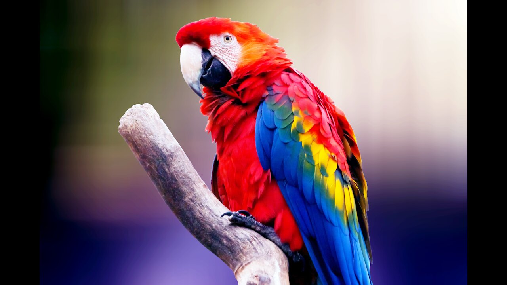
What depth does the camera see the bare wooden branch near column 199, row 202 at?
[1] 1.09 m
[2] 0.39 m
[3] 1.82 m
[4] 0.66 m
[4]
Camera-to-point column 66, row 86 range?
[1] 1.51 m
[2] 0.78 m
[2]
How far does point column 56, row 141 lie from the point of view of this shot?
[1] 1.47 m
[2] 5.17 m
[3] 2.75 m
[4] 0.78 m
[4]
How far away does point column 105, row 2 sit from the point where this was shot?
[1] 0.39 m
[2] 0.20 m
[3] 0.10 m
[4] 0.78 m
[4]
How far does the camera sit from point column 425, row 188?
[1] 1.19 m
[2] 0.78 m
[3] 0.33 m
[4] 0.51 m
[2]
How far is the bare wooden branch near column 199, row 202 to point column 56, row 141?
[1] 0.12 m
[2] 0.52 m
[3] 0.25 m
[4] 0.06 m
[3]
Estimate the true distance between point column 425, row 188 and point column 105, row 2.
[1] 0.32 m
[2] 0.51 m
[2]
